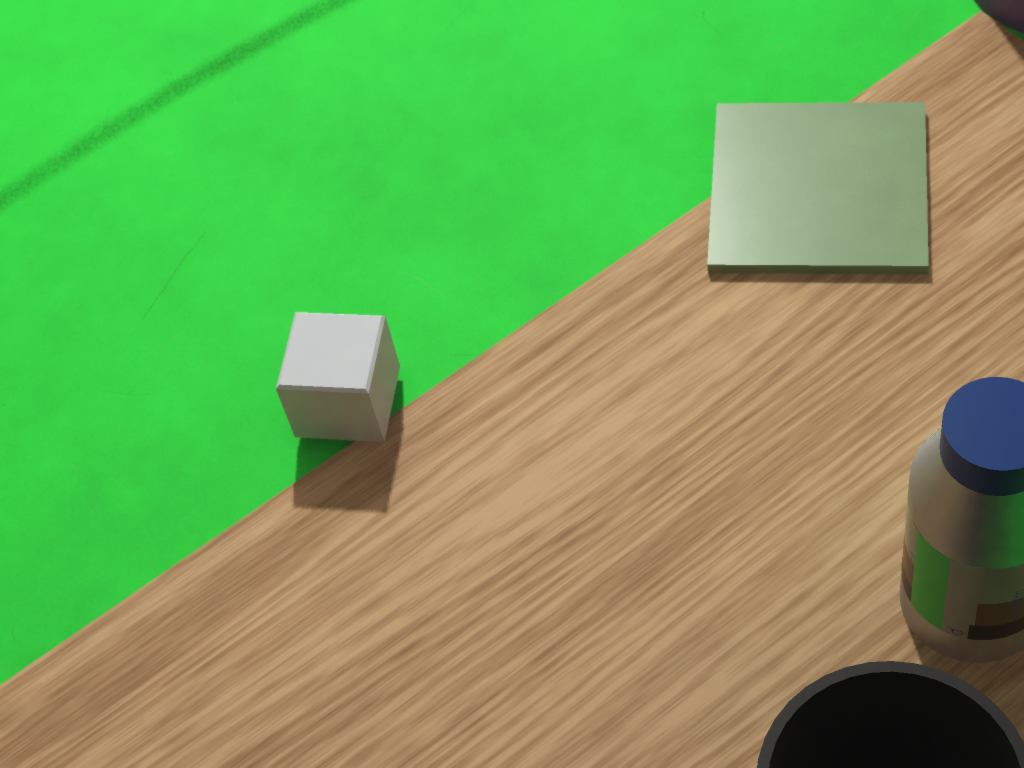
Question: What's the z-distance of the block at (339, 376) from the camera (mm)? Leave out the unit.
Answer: 637

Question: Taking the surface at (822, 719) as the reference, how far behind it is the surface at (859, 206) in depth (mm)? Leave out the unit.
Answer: 176

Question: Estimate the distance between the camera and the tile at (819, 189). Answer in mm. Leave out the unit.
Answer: 691

